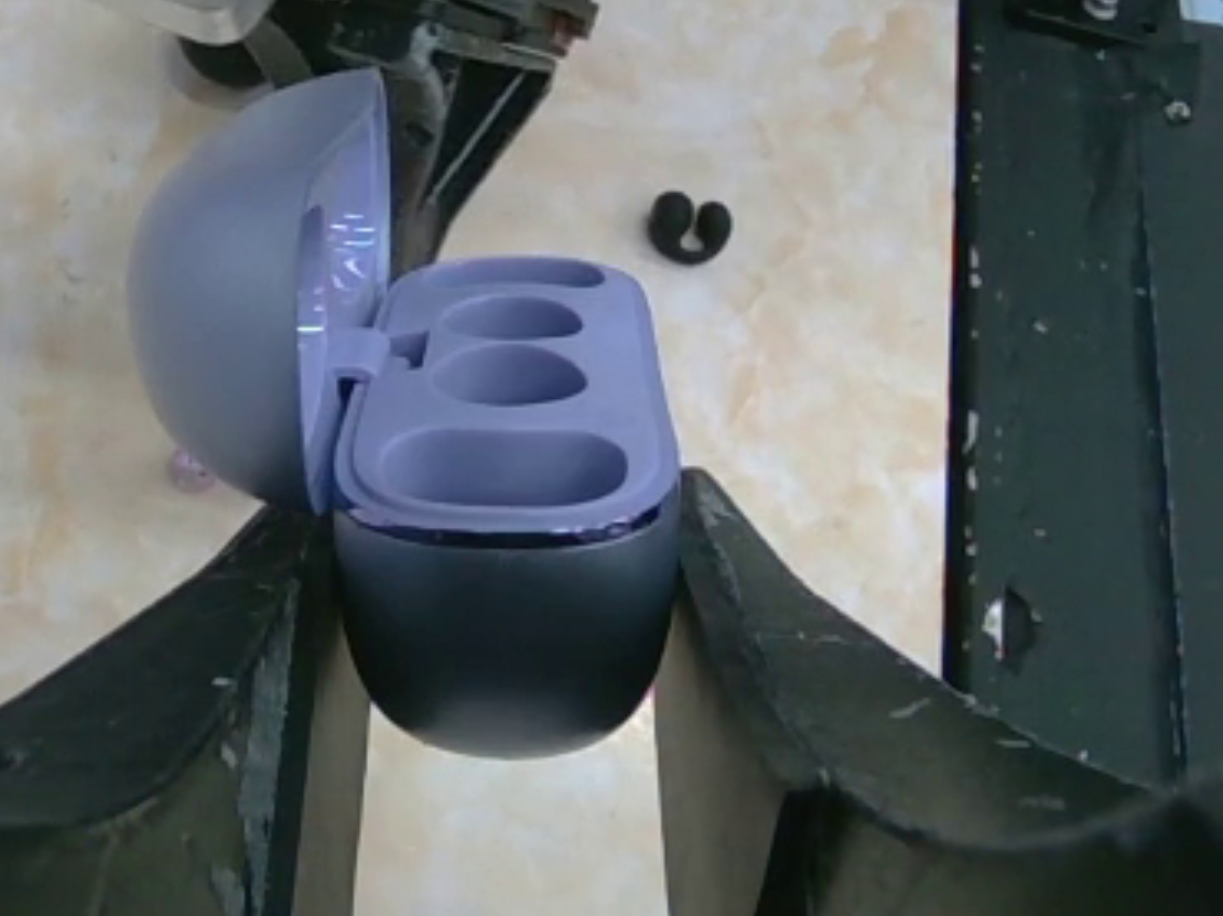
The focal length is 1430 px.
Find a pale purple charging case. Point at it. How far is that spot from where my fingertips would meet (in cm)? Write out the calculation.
Where the fingertips would meet: pixel (505, 504), depth ≈ 14.9 cm
Pale purple charging case: pixel (428, 401), depth ≈ 11.6 cm
Ahead = object depth - fingertip depth = 11.6 - 14.9 = -3.3 cm
Right of the fingertips ≈ -0.6 cm
Down from the fingertips ≈ -1.2 cm
Distance = √(ahead² + right² + down²) = √((-3.3)² + (-0.6)² + (-1.2)²) = 3.6 cm
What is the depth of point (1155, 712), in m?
0.396
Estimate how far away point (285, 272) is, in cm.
11.5
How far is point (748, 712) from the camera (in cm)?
8.6
